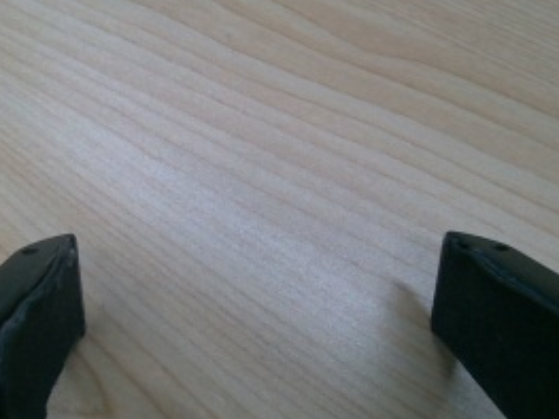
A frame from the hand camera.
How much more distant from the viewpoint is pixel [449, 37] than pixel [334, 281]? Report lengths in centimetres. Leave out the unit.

4.2

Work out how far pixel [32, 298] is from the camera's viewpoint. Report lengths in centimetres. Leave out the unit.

6.3

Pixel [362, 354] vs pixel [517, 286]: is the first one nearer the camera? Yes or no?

No.

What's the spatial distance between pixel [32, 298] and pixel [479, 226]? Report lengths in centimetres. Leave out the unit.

10.4

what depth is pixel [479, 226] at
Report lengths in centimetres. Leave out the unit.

12.2

